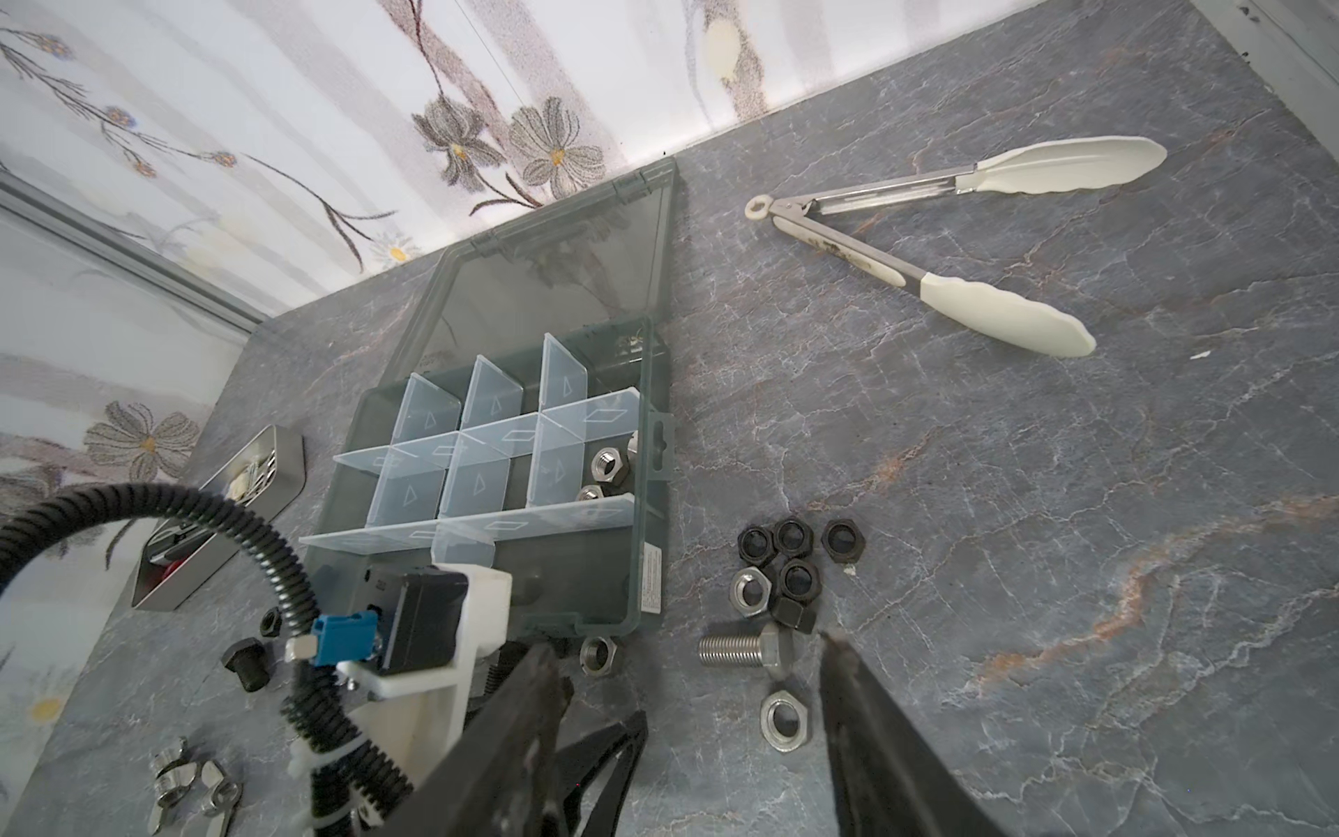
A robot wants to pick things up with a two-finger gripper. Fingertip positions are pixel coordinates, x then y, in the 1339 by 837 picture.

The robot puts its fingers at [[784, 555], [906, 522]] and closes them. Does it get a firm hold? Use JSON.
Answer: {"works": false, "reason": "blocked"}

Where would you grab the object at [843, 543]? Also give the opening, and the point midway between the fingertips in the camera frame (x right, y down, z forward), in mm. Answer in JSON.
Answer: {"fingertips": [[817, 502], [877, 590]], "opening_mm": 53, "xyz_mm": [88, 74, 264]}

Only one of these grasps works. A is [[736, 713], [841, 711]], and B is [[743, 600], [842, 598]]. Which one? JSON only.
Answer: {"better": "A", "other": "misses"}

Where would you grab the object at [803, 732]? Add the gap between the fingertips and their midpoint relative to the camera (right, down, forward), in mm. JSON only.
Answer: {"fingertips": [[749, 719], [829, 725]], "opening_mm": 40, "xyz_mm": [51, 152, 240]}

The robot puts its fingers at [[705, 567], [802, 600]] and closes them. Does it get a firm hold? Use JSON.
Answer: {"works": false, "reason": "finger_hits_object"}

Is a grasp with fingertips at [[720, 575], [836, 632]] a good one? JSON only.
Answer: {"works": true}

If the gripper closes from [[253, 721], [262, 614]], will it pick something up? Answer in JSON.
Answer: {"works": true}

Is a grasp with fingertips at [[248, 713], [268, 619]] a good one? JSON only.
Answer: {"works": true}

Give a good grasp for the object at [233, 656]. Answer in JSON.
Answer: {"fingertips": [[240, 692], [276, 633]]}

